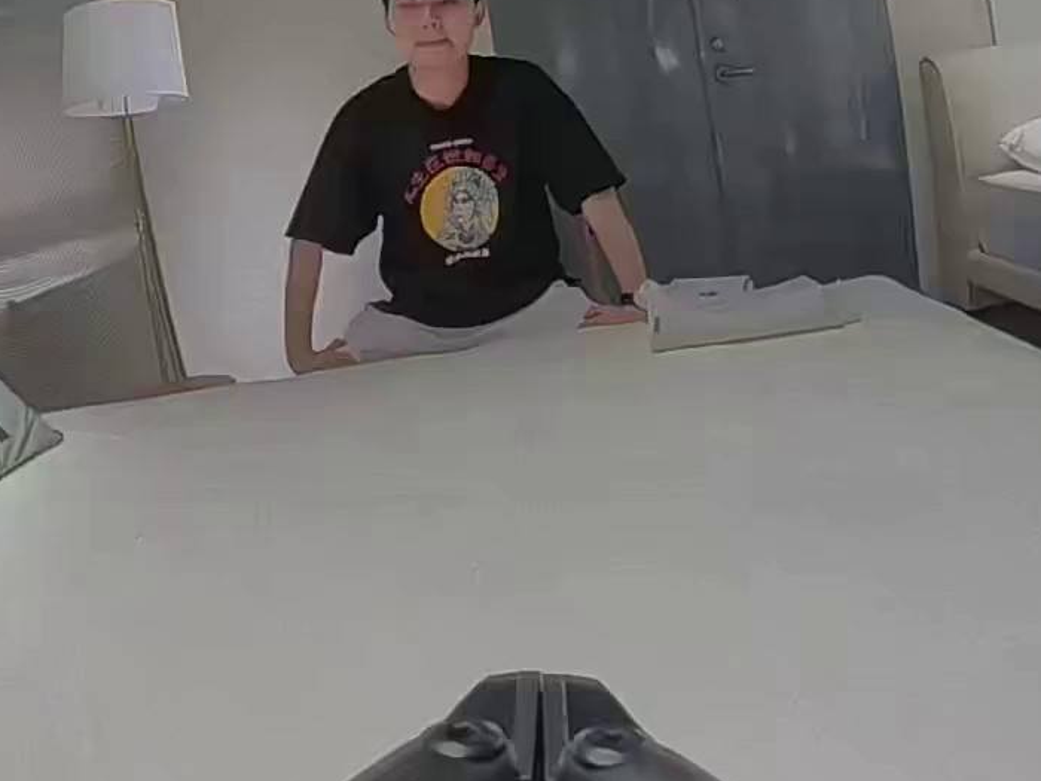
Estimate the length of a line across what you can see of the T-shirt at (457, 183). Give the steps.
True size ~ 52.2 cm
Edges: (385, 284), (539, 69)
Size in the image = sqrt((539 - 385)**2 + (284 - 69)**2) = 264 px
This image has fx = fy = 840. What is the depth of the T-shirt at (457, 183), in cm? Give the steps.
Distance from the camera = focal length * true size / size in the image = 840 * 52.2 / 264 = 166.1 cm
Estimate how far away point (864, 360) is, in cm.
100.8
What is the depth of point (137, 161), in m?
2.872
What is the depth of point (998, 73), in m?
2.709
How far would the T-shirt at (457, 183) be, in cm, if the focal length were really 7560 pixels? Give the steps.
Distance from the camera = focal length * true size / size in the image = 7560 * 52.2 / 264 = 1494.8 cm
